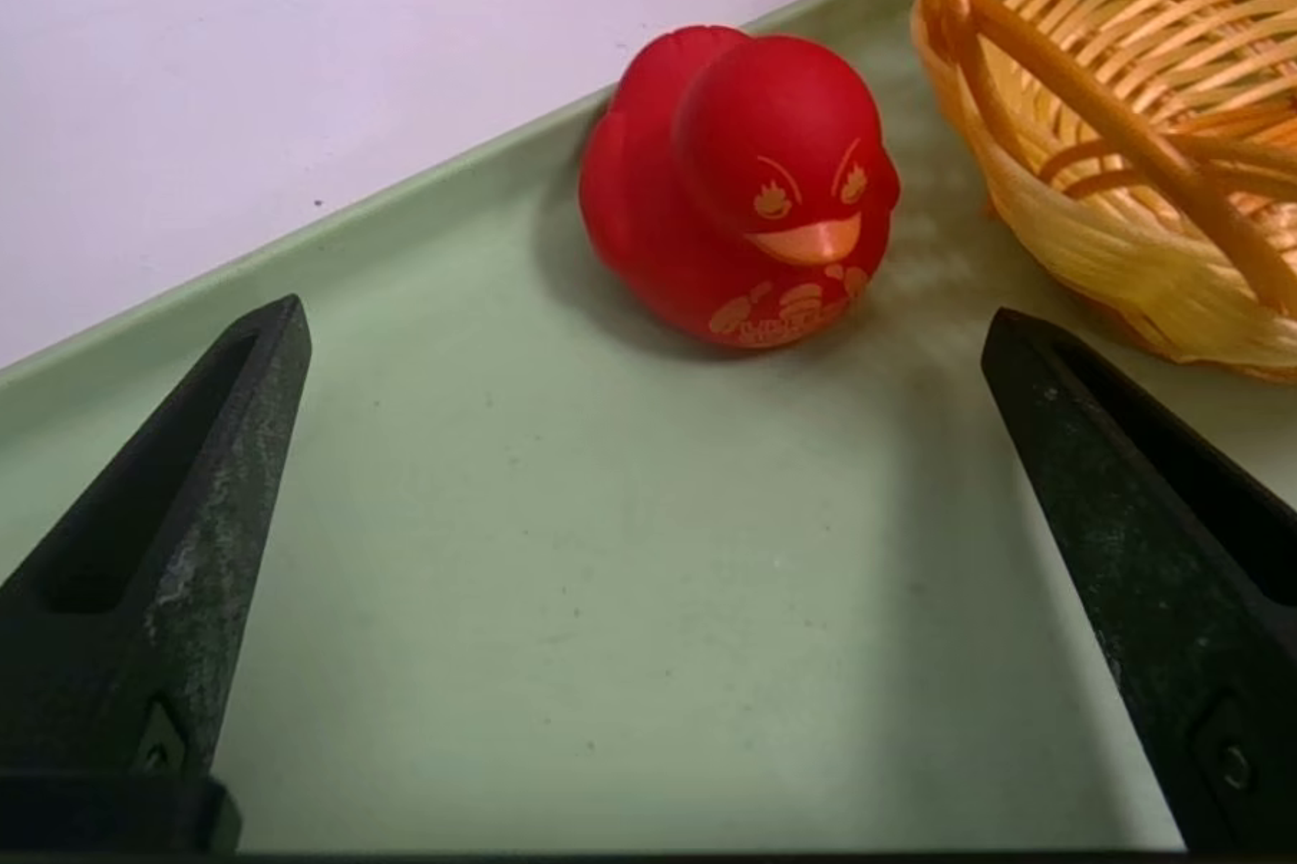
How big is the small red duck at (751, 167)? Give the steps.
Actual span ≈ 4.1 cm
Edges: (673, 324), (813, 43)
Span in the image = √((813 − 673)² + (324 − 43)²) = 314 px
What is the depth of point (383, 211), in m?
0.146
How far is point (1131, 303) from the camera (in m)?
0.120
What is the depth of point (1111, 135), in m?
0.091
